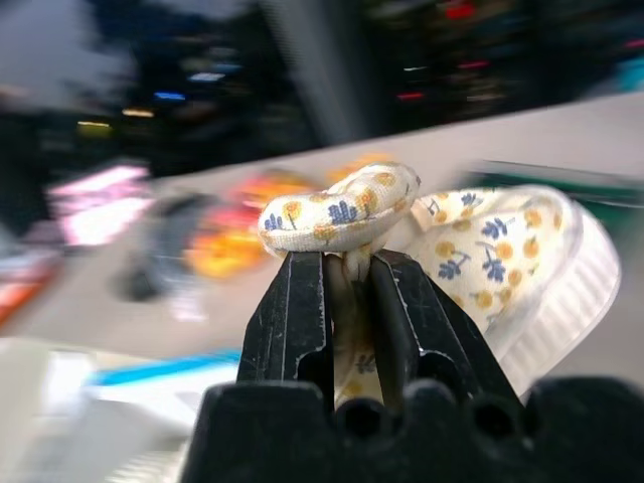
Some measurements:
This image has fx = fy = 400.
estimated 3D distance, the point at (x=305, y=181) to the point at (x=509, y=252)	0.440 m.
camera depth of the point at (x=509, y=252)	0.118 m.
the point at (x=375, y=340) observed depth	0.085 m.
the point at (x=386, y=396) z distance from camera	0.076 m.
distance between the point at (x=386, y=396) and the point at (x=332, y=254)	0.032 m.
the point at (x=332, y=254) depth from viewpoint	0.089 m.
